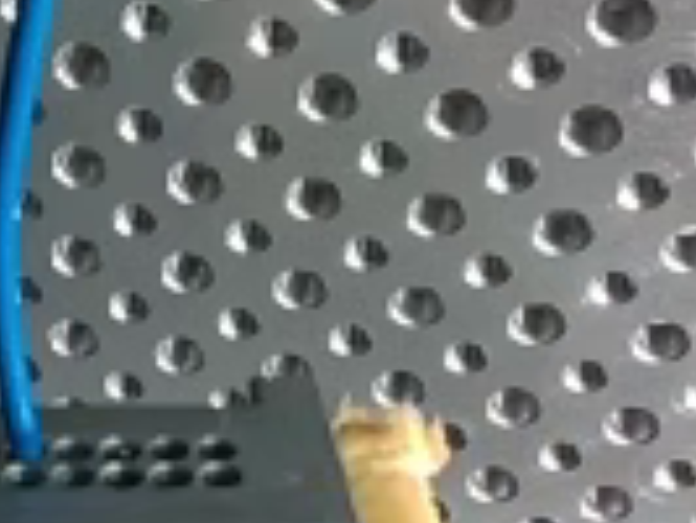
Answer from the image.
Find the distance between the spot at column 614, row 201 and the camera.
A: 93mm
B: 445mm
C: 264mm
D: 156mm
-> C
What is the depth separation between the spot at column 306, row 96 and the spot at column 112, row 368, the farther of the two?
A: 21mm
B: 72mm
C: 39mm
-> C
is the spot at column 494, row 149 behind the spot at column 672, row 468 depth-wise
A: Yes
B: No
-> B
i need the depth for the spot at column 243, row 279
A: 113mm
B: 177mm
C: 278mm
-> C
camera to the spot at column 358, row 75 distance pls
A: 1169mm
B: 542mm
C: 251mm
-> C
Estimate how far the spot at column 112, row 368 lies from the spot at column 306, row 96 in the physical scene.
A: 8mm
B: 71mm
C: 16mm
D: 34mm
-> B
